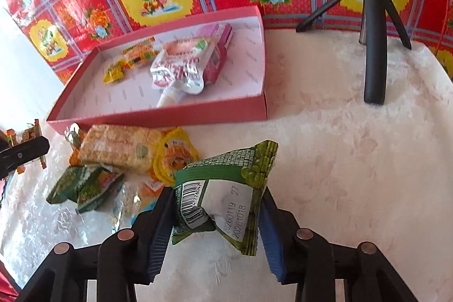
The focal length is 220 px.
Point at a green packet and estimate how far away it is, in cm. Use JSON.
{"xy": [219, 191], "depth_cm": 9.6}
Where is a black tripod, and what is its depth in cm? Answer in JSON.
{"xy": [377, 2], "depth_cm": 13.7}
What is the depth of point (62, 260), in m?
0.053
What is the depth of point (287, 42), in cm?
24.4
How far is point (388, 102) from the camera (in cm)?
16.2
